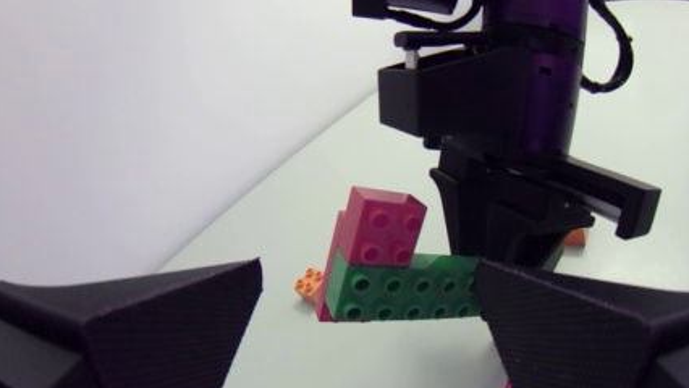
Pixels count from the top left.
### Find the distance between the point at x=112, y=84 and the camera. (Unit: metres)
0.558 metres

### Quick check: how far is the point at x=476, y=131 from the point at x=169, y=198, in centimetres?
65.8 centimetres

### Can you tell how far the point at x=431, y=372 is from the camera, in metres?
0.241 metres

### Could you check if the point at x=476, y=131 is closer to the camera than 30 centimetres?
yes

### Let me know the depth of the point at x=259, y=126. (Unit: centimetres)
74.8 centimetres

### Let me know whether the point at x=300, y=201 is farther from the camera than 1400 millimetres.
no

